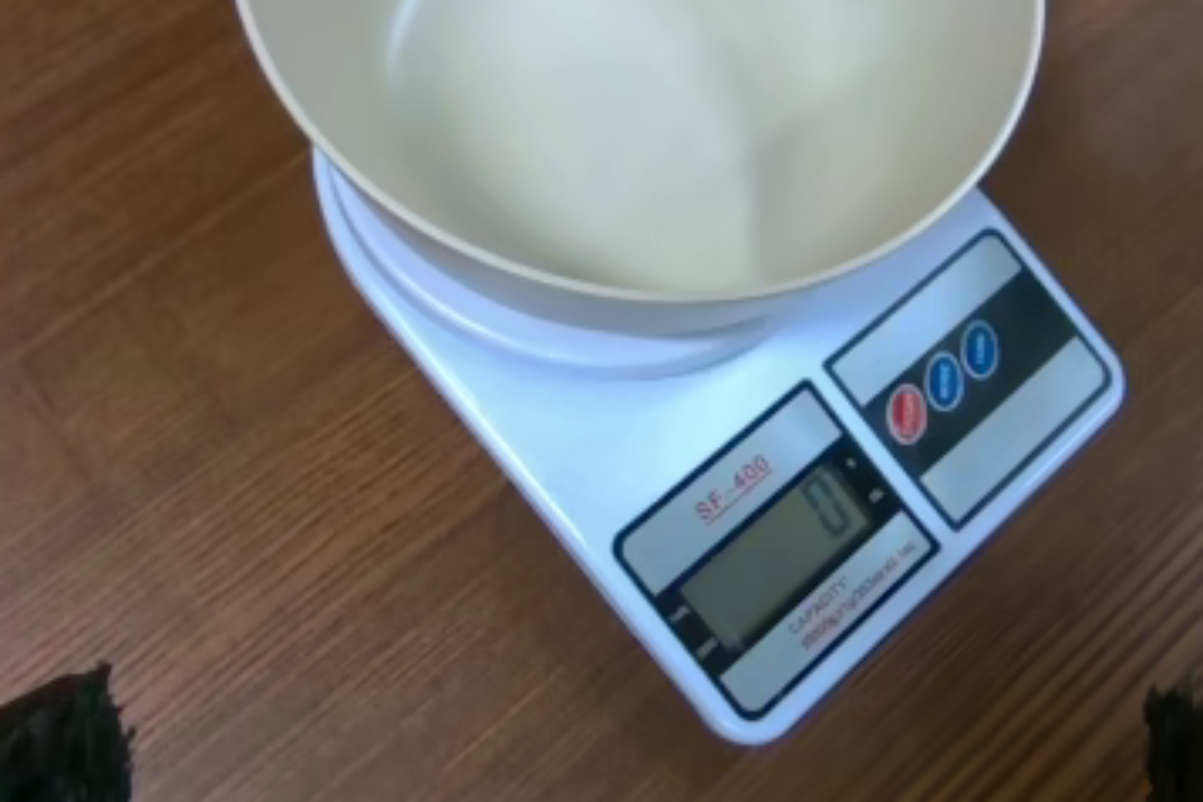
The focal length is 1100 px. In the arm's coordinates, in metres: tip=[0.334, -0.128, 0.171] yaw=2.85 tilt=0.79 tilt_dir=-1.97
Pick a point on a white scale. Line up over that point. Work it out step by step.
White scale: at (773, 470)
Where the gripper would land: (568, 735)
Gap right in the image ~ 0.048 m
Gap up in the image ~ 0.065 m
Image right, in the arm's axes = (cos(yaw), sin(yaw)) = (cos(2.85), sin(2.85)) = (-0.958, 0.287)
Image up, in the arm's axes = (-sin(yaw), cos(yaw)) = (-0.287, -0.958)
Move = gap right * image right + gap up * image up = 0.048 * (-0.958, 0.287) + 0.065 * (-0.287, -0.958) = (-0.065, -0.048) m
Goal = tip + move = (0.334, -0.128) + (-0.065, -0.048) = (0.269, -0.176) m
Length of the move = sqrt((-0.065)**2 + (-0.048)**2) = 0.081 m
Lined up before moving (within 0.02 m)? 0.081 >= 0.02, so no
